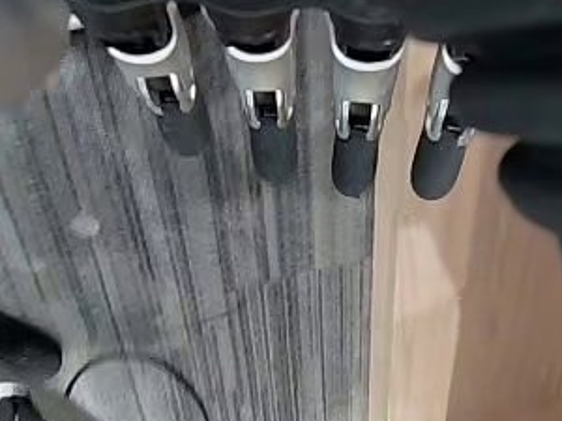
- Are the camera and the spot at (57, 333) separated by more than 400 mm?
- Yes.
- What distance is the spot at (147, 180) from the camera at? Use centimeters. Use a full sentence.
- Along the camera's viewing axis, the spot at (147, 180) is 63.8 cm out.
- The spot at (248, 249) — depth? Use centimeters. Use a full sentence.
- The range from the camera to the spot at (248, 249) is 71.2 cm.
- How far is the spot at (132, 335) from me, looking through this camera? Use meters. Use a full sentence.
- The spot at (132, 335) lies at roughly 0.696 m from the camera.
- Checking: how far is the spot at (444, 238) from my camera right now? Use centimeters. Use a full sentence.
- In camera coordinates, the spot at (444, 238) has a depth of 73.1 cm.
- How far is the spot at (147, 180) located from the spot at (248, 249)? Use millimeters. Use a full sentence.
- The distance separating the spot at (147, 180) and the spot at (248, 249) is roughly 145 mm.
